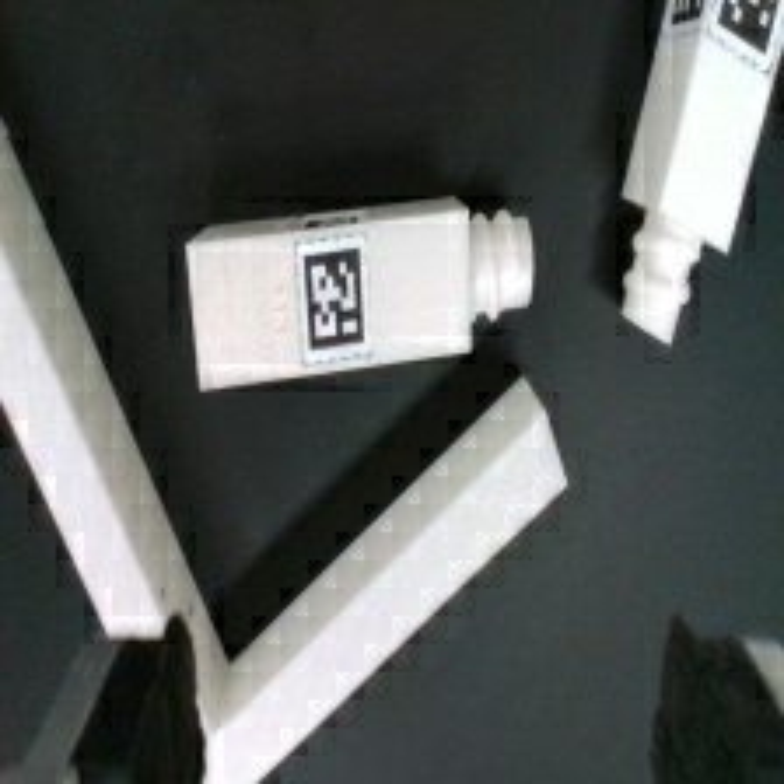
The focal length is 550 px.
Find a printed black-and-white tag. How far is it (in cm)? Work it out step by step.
Location: (330, 274)
Opposite edges: (302, 301), (365, 297)
Size in pixels = √((365 − 302)² + (301 − 297)²) = 63 px
Physical size ≈ 2.3 cm
Distance from the camera = focal length × physical size / size in pixels = 550 × 2.3 / 63 = 20.1 cm
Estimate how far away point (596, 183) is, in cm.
23.2
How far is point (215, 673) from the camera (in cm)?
23.7
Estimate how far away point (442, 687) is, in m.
0.262
